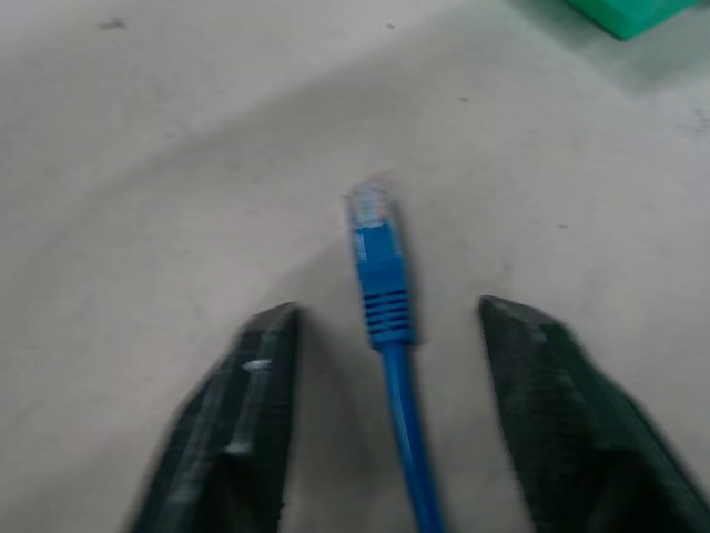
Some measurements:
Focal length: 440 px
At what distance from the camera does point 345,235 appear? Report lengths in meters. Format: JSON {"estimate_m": 0.115}
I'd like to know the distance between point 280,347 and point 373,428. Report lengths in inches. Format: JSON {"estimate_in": 1.1}
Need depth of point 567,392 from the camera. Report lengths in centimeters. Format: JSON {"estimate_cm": 6.7}
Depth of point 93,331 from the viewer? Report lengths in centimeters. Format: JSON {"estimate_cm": 10.7}
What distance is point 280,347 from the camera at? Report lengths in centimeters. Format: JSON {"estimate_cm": 8.5}
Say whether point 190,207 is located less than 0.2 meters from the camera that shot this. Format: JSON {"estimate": true}
